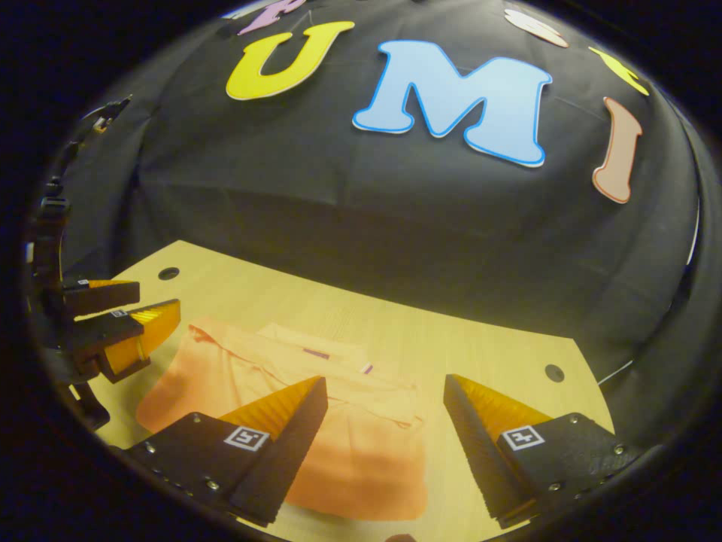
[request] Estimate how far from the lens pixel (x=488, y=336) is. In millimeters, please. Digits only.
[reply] 400
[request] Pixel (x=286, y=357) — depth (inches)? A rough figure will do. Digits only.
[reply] 12
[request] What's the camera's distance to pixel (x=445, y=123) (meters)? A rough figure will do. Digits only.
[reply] 0.32
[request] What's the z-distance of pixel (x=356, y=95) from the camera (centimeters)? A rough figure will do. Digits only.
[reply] 33
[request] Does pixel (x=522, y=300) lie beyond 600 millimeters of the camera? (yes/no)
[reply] No
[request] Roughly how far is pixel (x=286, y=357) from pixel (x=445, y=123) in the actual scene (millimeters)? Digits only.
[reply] 488
